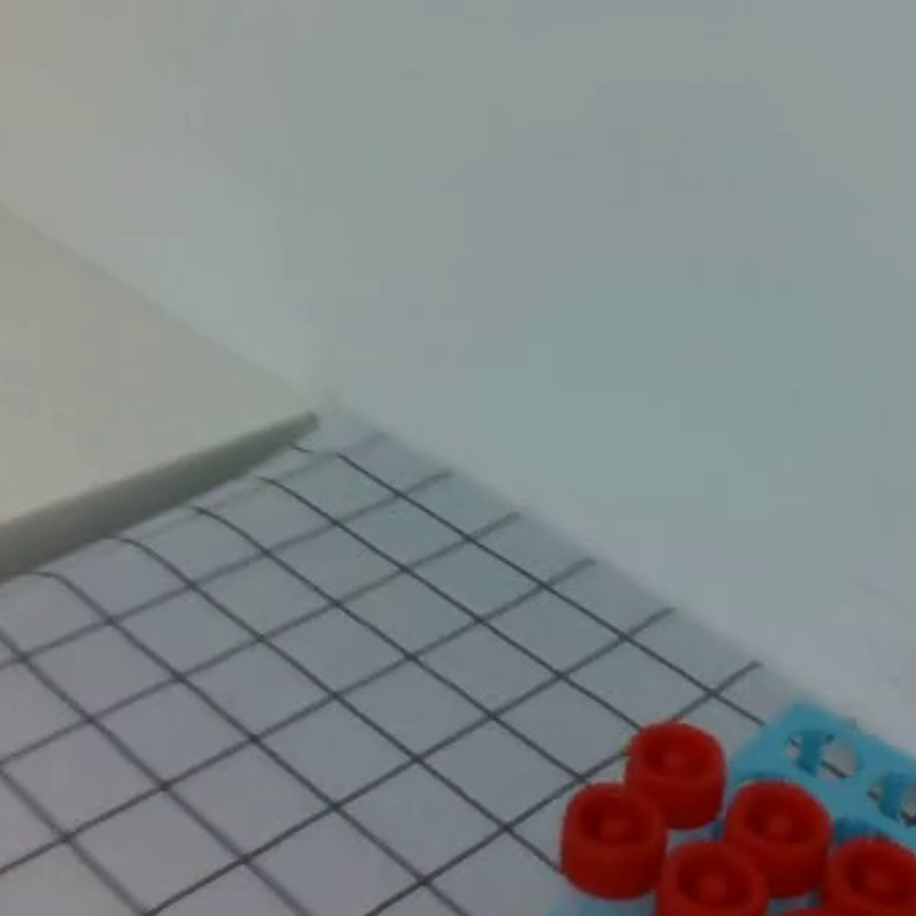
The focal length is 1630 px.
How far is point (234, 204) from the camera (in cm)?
81.9
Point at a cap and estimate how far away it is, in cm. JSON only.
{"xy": [616, 833], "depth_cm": 44.3}
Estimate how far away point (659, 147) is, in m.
0.62
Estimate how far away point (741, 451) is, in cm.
64.0
